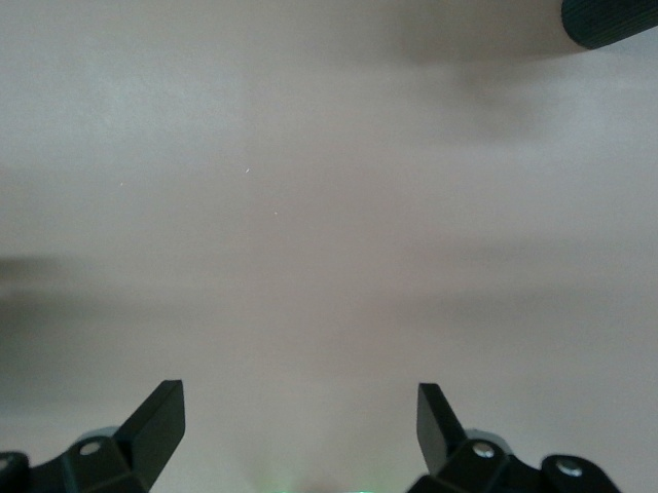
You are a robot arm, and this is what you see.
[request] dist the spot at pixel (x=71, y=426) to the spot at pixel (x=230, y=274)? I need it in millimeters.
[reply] Estimated: 365mm.
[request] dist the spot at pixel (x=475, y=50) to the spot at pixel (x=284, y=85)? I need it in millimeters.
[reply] Estimated: 249mm.
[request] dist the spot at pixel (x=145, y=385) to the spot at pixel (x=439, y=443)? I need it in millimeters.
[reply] Estimated: 603mm.
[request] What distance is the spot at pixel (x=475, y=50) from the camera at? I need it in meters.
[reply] Close to 0.51m.
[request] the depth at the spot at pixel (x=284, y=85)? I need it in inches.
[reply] Roughly 20in.
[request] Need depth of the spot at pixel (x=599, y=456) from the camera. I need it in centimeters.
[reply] Somewhere near 64cm.
